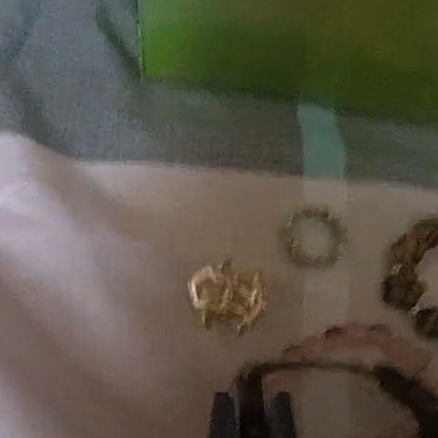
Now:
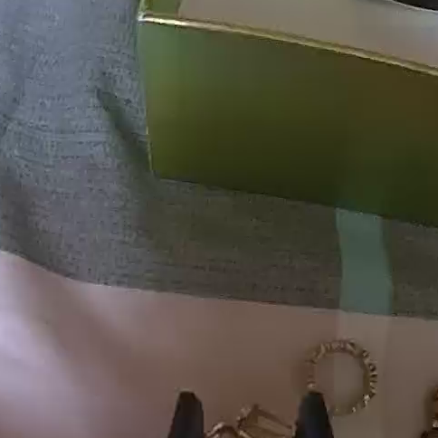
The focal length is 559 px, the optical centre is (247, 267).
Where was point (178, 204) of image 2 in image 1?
[165, 98]
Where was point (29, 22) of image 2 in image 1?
out of view
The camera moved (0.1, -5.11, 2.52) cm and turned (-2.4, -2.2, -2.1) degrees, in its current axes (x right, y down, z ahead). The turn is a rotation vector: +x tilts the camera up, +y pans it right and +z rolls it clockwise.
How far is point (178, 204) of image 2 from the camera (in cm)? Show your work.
In image 1: (165, 98)
Lens distortion: too large to triangulate
Depth ≈ 16.9 cm
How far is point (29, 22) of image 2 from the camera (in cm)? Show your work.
In image 1: out of view, so can't triangulate
Depth ≈ 18.7 cm
